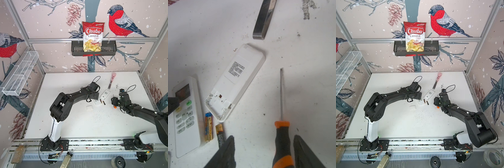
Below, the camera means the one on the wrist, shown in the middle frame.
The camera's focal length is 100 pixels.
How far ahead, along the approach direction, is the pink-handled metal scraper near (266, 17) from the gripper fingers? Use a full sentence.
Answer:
The remaining forward travel before the fingers are even with the pink-handled metal scraper near (266, 17) is 15 centimetres.
